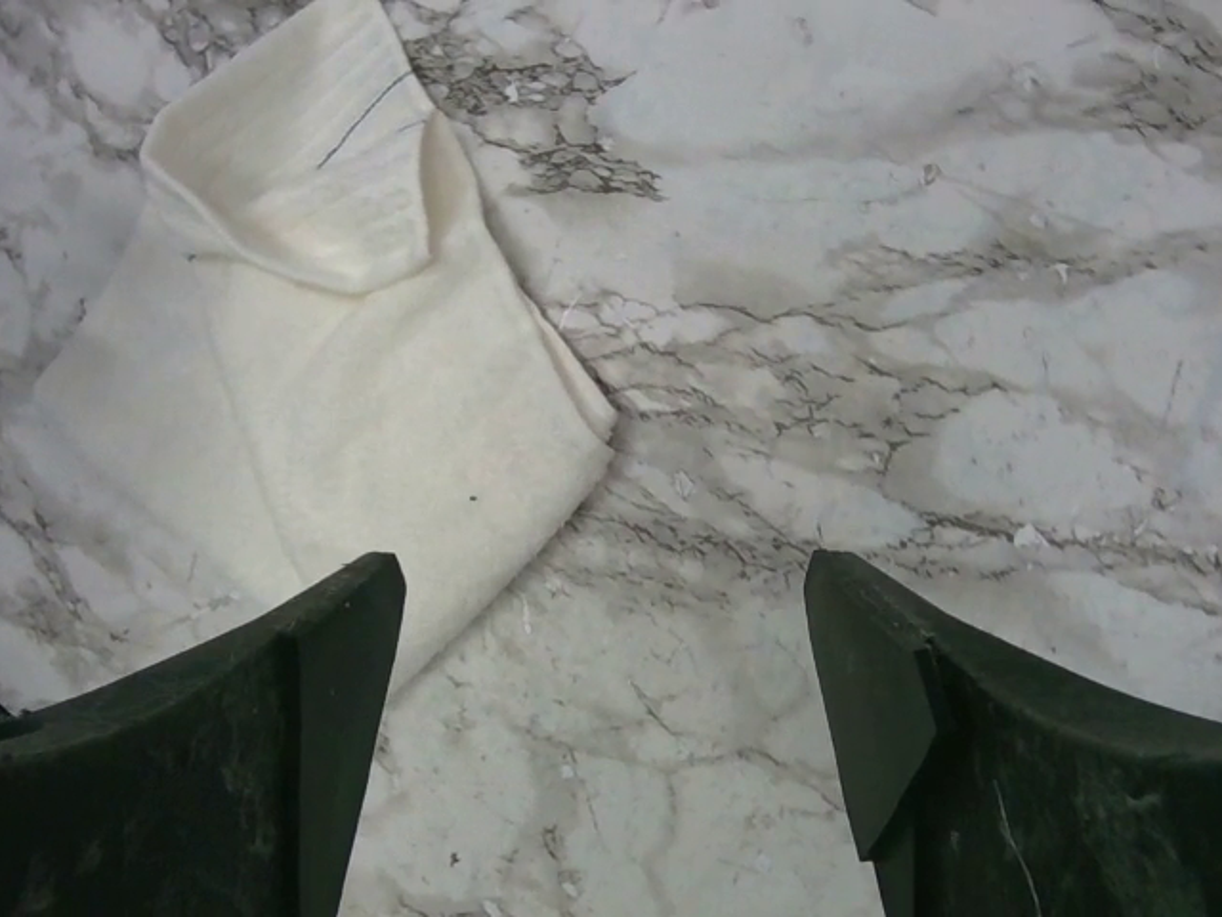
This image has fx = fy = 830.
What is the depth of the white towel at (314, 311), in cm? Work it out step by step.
Real size: about 24.8 cm
Edges: (145, 142), (545, 542)
Size in the image = sqrt((545 - 145)^2 + (542 - 142)^2) = 566 px
Distance from the camera = focal length * real size / size in the image = 830 * 24.8 / 566 = 36.4 cm
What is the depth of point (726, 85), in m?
0.33
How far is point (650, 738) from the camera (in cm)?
31.8
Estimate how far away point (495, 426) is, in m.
0.35
